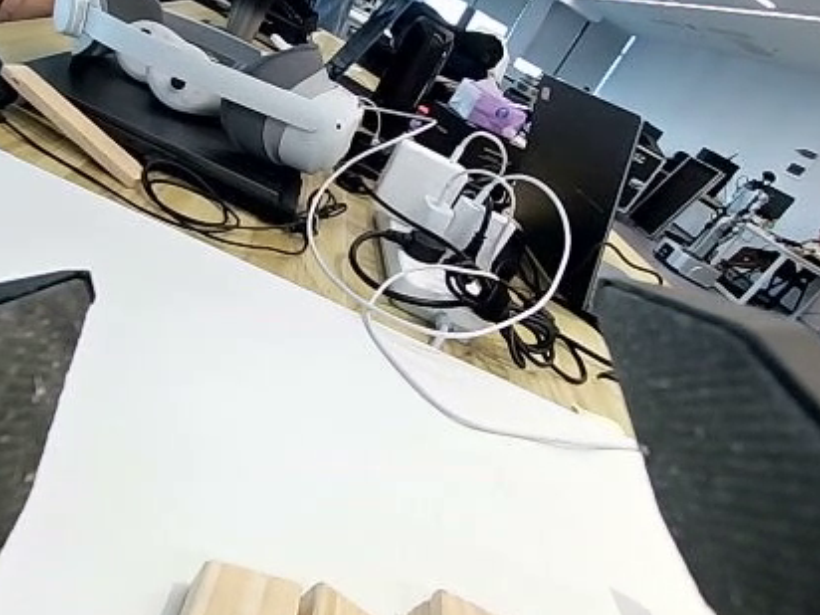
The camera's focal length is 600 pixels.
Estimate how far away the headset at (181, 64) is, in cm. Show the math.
True size ≈ 29.9 cm
Endpoints: (55, 21), (357, 126)
Size in the image = √((357 - 55)² + (126 - 21)²) = 320 px
Distance = focal length × true size / size in the image = 600 × 29.9 / 320 = 56.1 cm
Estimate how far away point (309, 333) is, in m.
0.426
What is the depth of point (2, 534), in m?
0.071
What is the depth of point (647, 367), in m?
0.079
